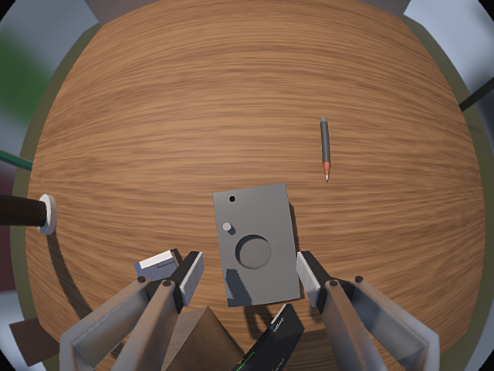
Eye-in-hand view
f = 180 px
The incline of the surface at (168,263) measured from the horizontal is 0 degrees.
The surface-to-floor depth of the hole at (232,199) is 10 mm.
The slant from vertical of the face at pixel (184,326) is 0 degrees.
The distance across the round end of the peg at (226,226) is 7 mm.
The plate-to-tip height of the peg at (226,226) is 11 mm.
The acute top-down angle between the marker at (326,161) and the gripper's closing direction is 85 degrees.
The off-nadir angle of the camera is 12 degrees.
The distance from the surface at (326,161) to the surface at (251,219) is 126 mm.
